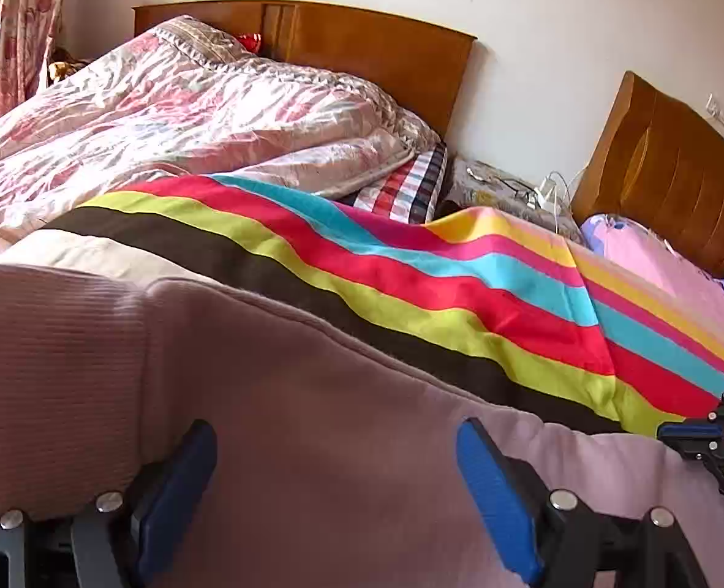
Which of these is closer to the viewer: the crumpled pink floral quilt at [156, 122] or the power strip at [542, 195]?
The crumpled pink floral quilt
distance camera the wooden headboard at [370, 48]
Report lengths in inches.
About 48.5 inches
Give an estimate of the distance between the crumpled pink floral quilt at [156, 122] and pixel [501, 24]. Report lengths in inches.
About 49.5 inches
Can you tell me which is farther away, pixel [501, 24] or the striped sheet at [401, 269]?
Pixel [501, 24]
Length of the straight line joining the striped sheet at [401, 269] and pixel [656, 380] (inches)?
About 11.0 inches
Which sits closer to the camera, pixel [542, 308] or pixel [599, 229], in this frame?
Pixel [542, 308]
What's the distance to pixel [656, 380] from the camera position (inches)?
About 11.1 inches
